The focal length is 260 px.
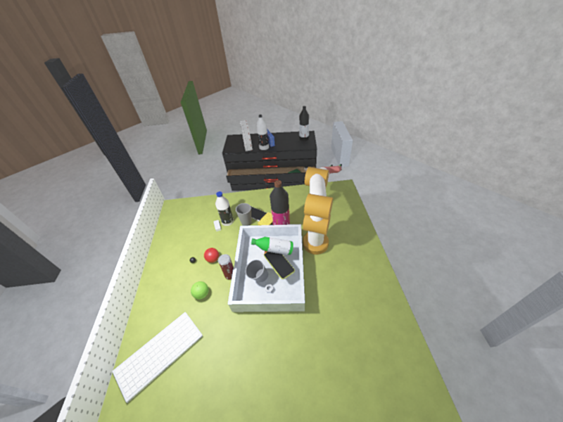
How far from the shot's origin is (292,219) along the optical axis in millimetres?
1416

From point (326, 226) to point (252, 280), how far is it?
1.338ft

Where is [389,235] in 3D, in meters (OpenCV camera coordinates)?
(0.914, 0.211, 2.221)

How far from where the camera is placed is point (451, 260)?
2.026 meters

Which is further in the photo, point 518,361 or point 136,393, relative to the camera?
point 518,361

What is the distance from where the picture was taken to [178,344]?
99.6 centimetres

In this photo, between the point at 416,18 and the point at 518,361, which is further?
the point at 416,18

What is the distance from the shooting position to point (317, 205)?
1.082m

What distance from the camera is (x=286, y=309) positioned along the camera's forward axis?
1.063m

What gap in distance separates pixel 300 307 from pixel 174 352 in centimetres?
49.8

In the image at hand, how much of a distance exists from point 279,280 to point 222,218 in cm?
45.2

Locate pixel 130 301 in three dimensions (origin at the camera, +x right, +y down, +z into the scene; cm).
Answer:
(-64.3, 38.5, 111.9)

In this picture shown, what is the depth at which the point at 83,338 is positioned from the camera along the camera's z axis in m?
1.778

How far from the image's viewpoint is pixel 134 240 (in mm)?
1206

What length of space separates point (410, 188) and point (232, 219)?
196.6 centimetres

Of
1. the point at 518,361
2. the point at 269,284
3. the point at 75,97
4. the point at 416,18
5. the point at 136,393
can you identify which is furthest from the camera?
the point at 416,18

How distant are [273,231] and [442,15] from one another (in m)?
2.244

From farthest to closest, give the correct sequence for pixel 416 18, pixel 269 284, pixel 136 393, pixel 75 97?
pixel 416 18 > pixel 75 97 > pixel 269 284 > pixel 136 393

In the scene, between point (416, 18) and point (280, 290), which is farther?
point (416, 18)

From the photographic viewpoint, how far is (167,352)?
0.975m

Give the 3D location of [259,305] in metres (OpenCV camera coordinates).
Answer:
(-0.088, 0.374, 1.038)

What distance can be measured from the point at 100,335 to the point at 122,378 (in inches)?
6.74

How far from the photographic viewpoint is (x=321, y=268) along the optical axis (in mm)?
1202
